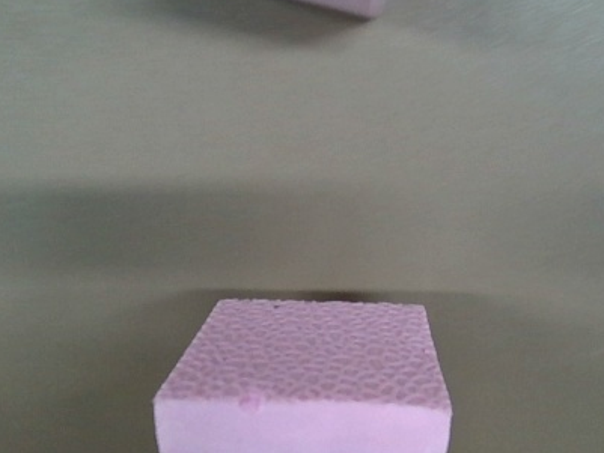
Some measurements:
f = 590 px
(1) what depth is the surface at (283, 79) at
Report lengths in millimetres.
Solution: ~189 millimetres
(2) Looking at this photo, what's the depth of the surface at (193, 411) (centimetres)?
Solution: ~11.5 centimetres
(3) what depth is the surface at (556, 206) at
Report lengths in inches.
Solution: ~7.4 inches
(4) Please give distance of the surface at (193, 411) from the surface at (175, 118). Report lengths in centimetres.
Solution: ~11.0 centimetres
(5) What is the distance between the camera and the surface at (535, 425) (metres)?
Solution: ~0.205 metres
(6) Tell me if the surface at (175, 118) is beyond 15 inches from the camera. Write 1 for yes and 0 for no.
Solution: 0
